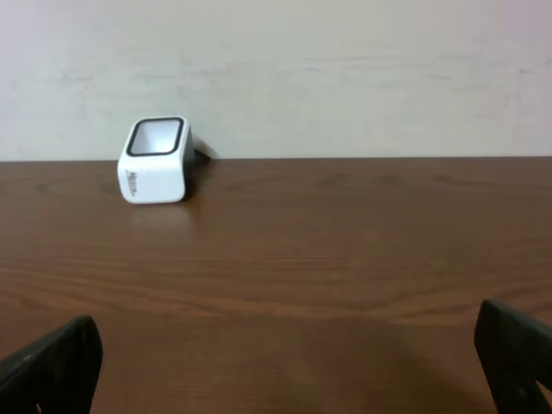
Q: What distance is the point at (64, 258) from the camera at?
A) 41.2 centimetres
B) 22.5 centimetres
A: A)
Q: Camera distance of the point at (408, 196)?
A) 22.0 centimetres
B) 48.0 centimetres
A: B)
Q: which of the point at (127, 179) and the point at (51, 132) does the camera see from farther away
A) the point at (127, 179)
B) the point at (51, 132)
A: B)
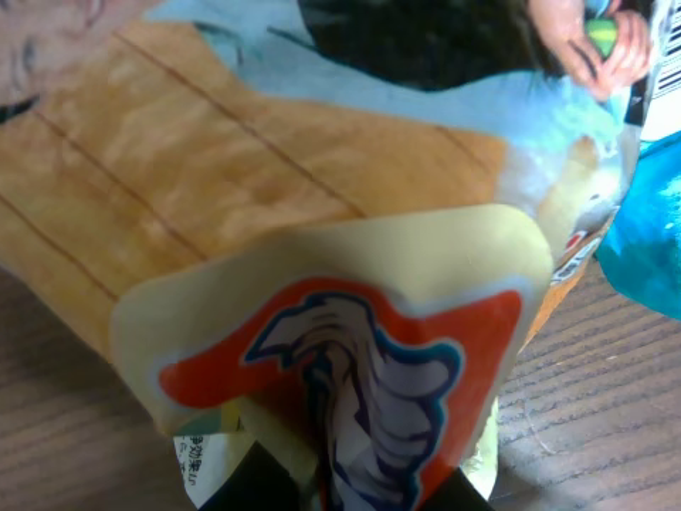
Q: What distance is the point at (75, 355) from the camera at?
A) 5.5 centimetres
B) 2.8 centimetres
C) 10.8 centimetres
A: C)
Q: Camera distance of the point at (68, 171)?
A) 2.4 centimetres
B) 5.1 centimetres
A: B)
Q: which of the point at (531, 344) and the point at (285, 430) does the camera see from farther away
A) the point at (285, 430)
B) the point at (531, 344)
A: B)
